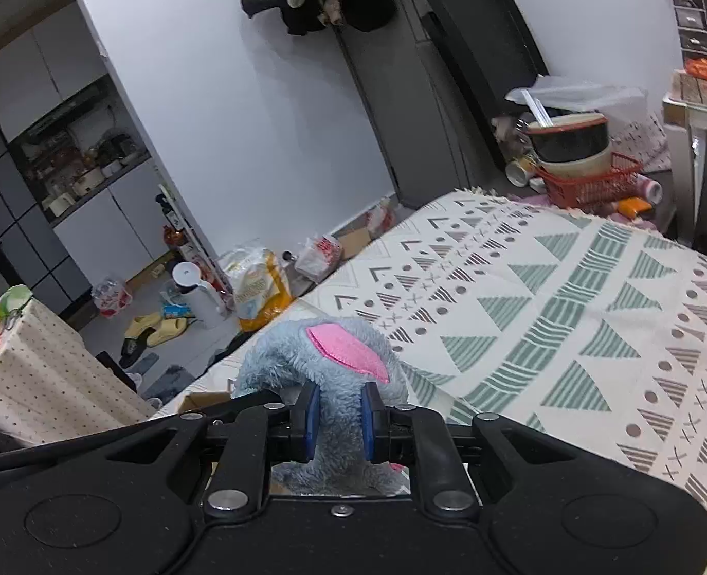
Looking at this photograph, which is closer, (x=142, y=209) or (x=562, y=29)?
(x=562, y=29)

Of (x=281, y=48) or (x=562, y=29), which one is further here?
(x=281, y=48)

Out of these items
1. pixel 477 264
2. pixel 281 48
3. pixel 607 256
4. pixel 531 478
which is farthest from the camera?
pixel 281 48

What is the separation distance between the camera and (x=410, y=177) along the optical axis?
174.4 cm

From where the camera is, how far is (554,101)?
64.9cm

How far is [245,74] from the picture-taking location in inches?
51.36

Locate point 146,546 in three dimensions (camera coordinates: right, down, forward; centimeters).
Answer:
(-2.9, 3.6, 3.9)

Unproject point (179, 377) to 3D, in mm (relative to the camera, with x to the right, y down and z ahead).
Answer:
(-705, 363, 1420)

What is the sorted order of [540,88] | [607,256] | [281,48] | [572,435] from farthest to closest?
[281,48] > [540,88] > [607,256] > [572,435]

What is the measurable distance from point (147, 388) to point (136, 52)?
1.363 m

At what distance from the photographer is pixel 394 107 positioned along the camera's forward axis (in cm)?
152.0

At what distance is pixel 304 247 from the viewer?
161.0 centimetres

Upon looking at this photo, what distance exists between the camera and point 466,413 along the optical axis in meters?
0.389

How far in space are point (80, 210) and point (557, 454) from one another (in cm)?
273.0

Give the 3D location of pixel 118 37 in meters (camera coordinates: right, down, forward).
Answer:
(-0.842, -0.921, 0.977)

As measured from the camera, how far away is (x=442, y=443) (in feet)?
0.257

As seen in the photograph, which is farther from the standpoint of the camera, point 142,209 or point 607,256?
point 142,209

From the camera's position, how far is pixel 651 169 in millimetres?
657

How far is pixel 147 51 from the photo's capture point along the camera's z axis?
1.064 m

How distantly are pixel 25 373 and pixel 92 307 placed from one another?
2.288m

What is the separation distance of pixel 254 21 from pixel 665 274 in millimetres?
1566

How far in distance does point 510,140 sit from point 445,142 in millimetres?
687

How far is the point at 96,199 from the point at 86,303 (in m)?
0.960
